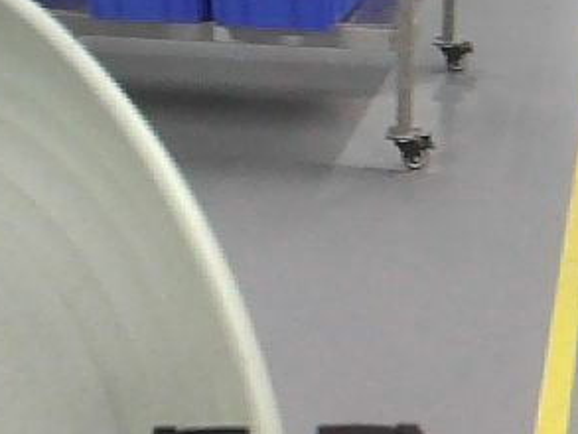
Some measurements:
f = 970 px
**Question:** Estimate the camera's range to point (x=263, y=81). Measure in feet.
**Answer:** 9.7

**Question:** Camera-to-point (x=40, y=192) range? Measure in feet.
**Answer:** 0.5

**Question:** What depth would a depth sensor at the camera report for point (x=363, y=328)? Measure in feet.
**Answer:** 6.2

**Question:** Which of point (x=302, y=44) or point (x=60, y=36) is the shorter distance from the camera?
**Answer:** point (x=60, y=36)

